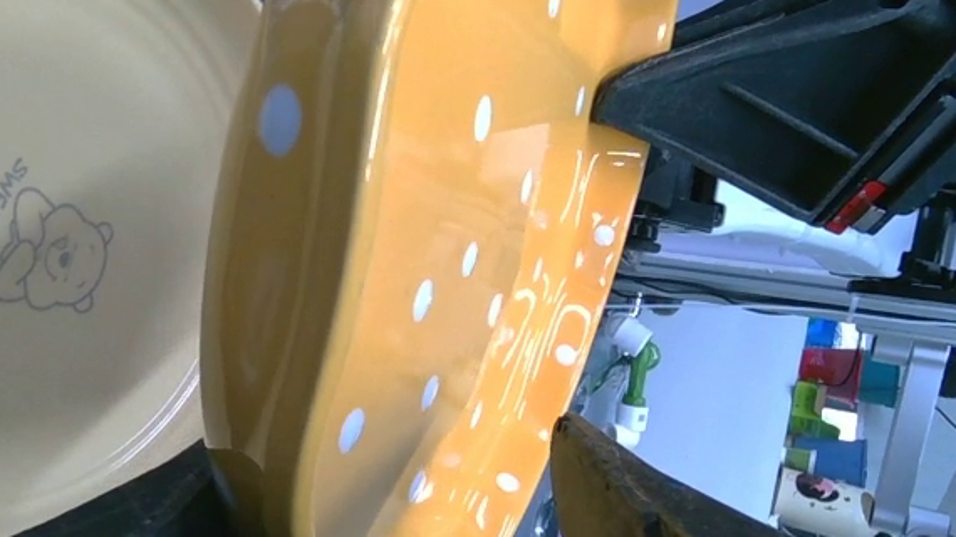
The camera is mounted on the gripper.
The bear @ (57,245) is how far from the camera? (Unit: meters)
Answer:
Close to 0.217 m.
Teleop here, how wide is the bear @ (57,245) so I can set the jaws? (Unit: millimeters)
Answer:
I'd say 30 mm.
